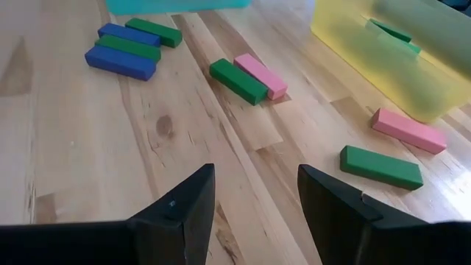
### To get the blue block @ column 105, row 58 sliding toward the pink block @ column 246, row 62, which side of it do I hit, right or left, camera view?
left

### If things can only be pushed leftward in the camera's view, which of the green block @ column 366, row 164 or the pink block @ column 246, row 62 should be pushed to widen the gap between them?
the pink block

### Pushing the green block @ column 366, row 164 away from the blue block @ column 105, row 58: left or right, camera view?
right

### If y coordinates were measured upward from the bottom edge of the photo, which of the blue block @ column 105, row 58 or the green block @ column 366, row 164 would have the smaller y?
the green block

